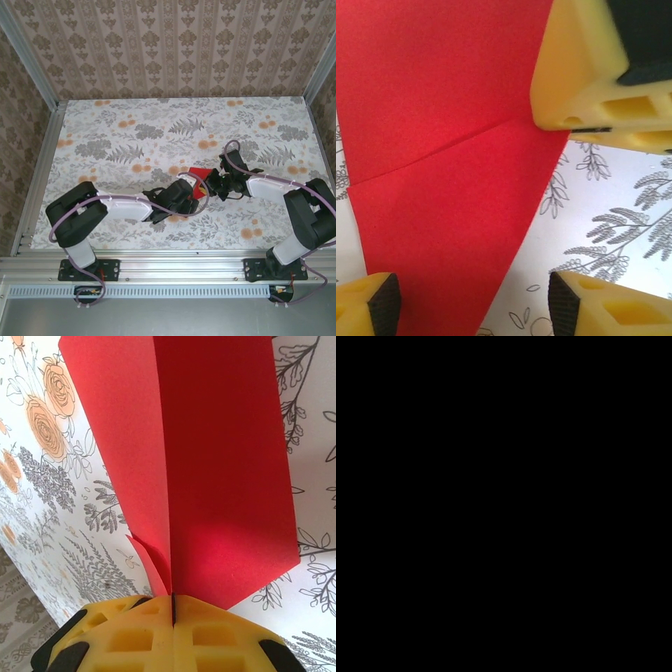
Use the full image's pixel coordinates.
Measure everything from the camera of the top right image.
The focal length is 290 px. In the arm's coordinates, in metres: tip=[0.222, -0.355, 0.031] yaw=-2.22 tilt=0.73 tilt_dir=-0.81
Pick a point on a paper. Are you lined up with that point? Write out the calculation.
Paper: pixel (443, 185)
Going straight down, the gripper lands at: (469, 281)
Error right in the picture ≈ -0.009 m
Error up in the picture ≈ 0.036 m
Picture right, in the arm's axes = (cos(yaw), sin(yaw)) = (cos(-2.22), sin(-2.22)) = (-0.605, -0.797)
Picture up, in the arm's axes = (-sin(yaw), cos(yaw)) = (0.797, -0.605)
Move = error right × picture right + error up × picture up = -0.009 × (-0.605, -0.797) + 0.036 × (0.797, -0.605) = (0.034, -0.015) m
New position = tip + move = (0.222, -0.355) + (0.034, -0.015) = (0.256, -0.370) m
Length of the move = √(0.034² + (-0.015)²) = 0.037 m
Lined up (within 0.02 m)? 0.037 ≥ 0.02, so no
